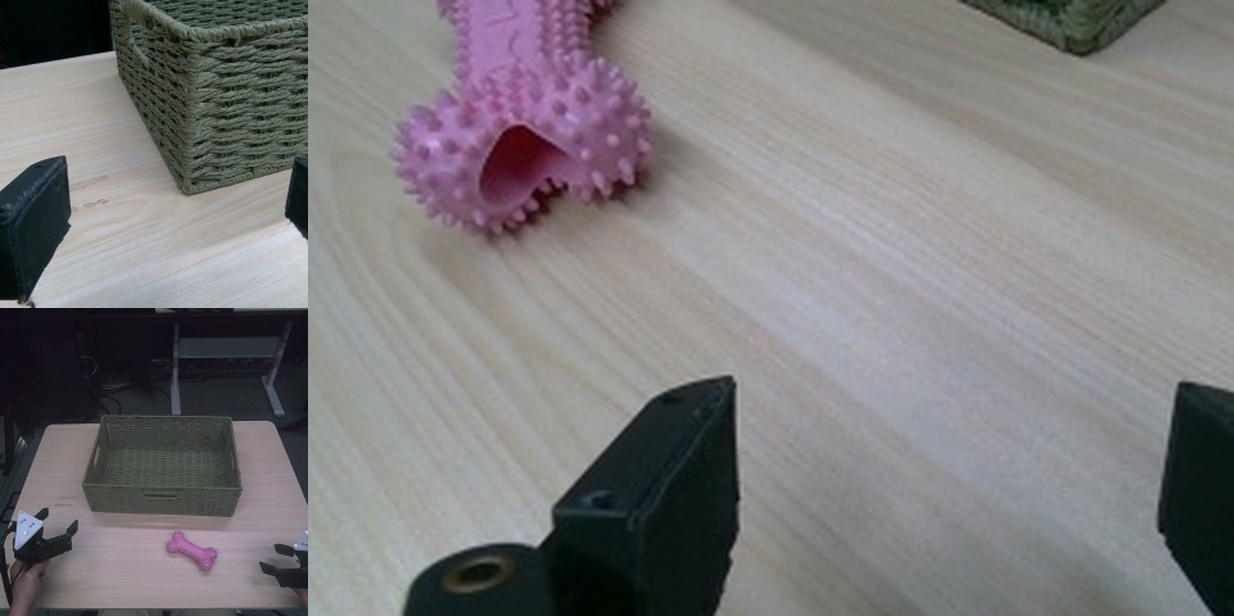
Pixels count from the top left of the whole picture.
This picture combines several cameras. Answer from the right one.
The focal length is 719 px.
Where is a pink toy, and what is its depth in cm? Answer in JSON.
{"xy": [520, 110], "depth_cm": 16.2}
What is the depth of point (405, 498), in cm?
14.5
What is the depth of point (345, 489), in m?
0.148
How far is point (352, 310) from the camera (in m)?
0.173
